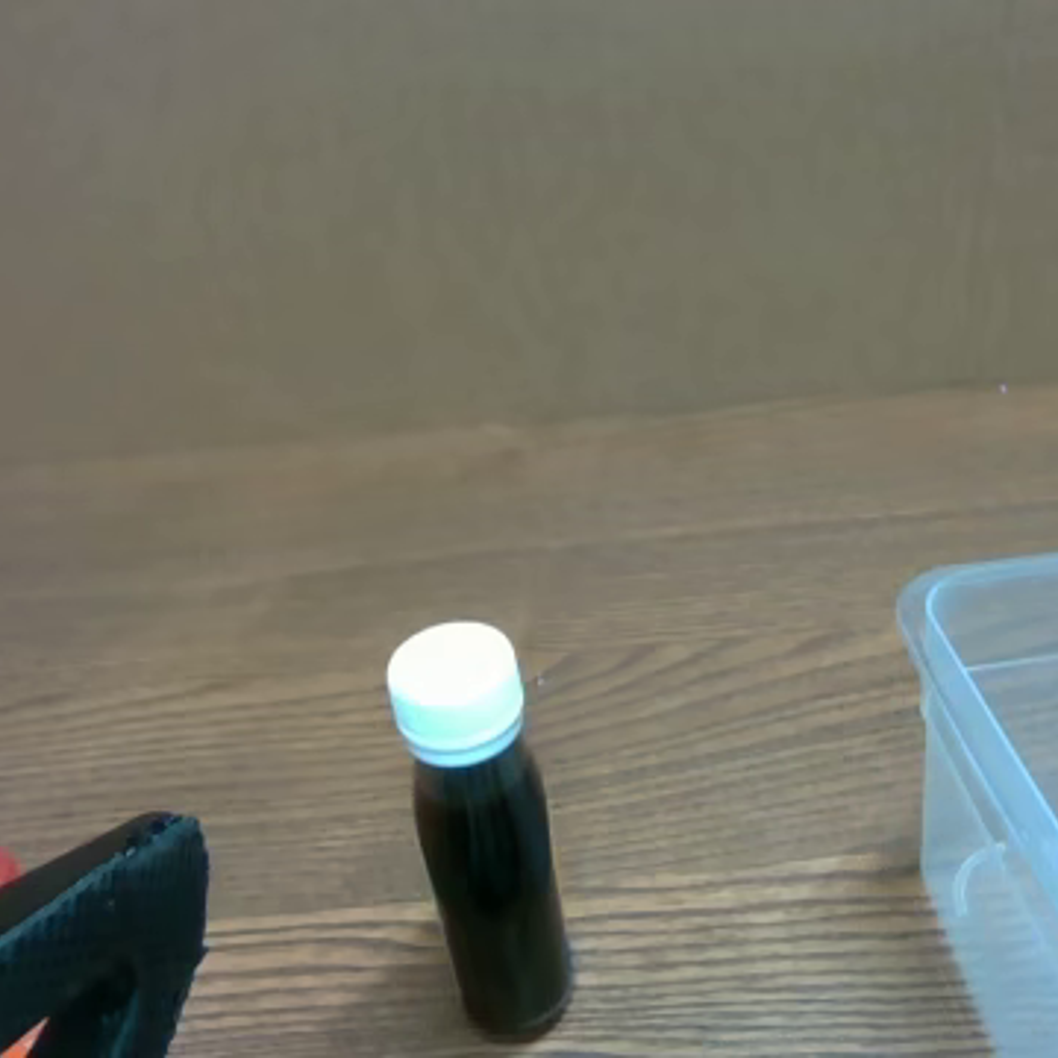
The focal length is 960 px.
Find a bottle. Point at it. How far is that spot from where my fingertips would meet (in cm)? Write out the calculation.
Where the fingertips would meet: at (649, 869), depth ≈ 9.5 cm
Bottle: at (456, 689), depth ≈ 20.9 cm
Forward = object depth - fingertip depth = 20.9 - 9.5 = 11.4 cm
Right of the fingertips ≈ -4.3 cm
Down from the fingertips ≈ 0.1 cm
Distance = sqrt(forward^2 + right^2 + down^2) = sqrt(11.4^2 + (-4.3)^2 + 0.1^2) = 12.2 cm
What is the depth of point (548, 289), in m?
0.57
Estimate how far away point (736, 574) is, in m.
0.45
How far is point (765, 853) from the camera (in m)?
0.30
